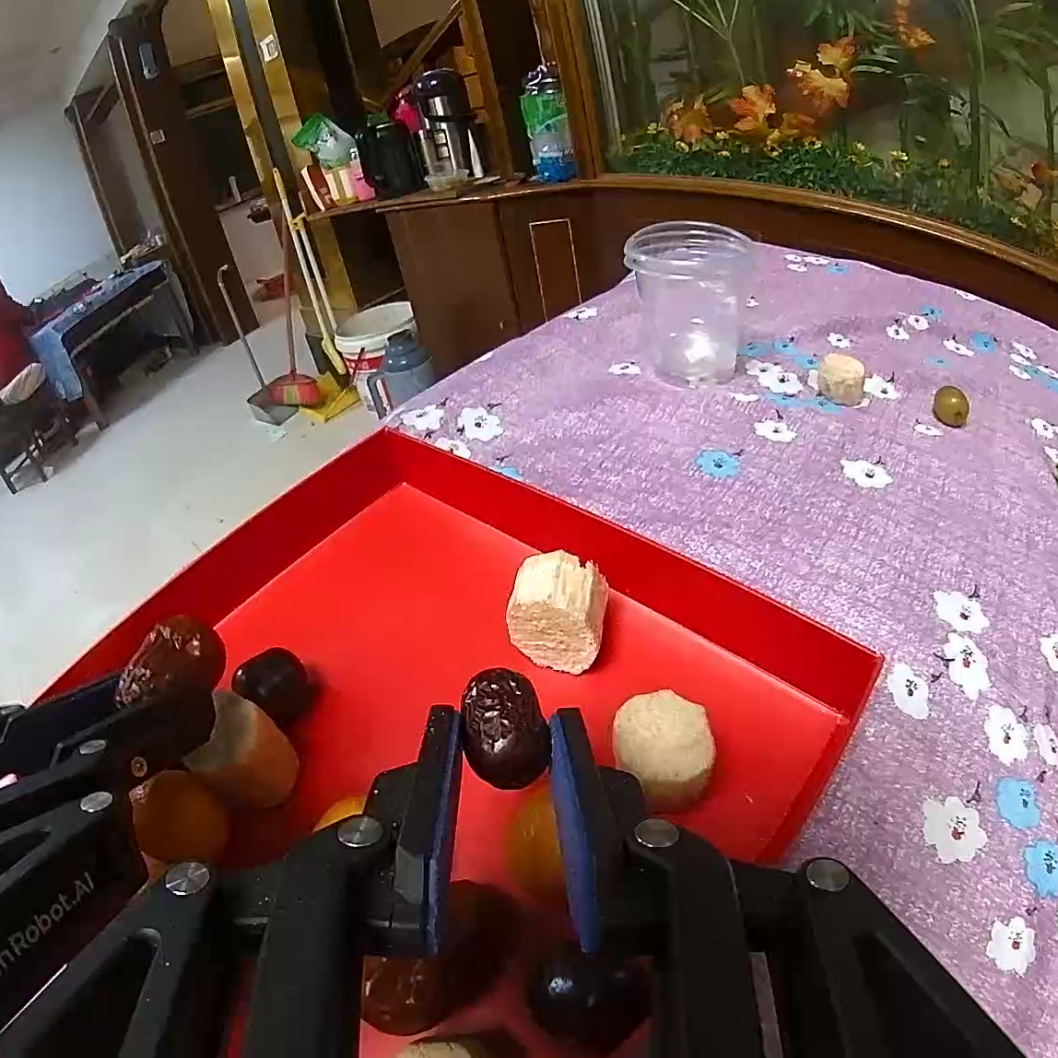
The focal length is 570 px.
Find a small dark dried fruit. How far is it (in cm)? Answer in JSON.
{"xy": [508, 740], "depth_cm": 11.3}
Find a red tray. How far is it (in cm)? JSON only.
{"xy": [380, 570], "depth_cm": 24.2}
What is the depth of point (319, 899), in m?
0.062
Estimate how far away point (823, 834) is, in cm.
13.4
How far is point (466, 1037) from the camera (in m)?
0.107
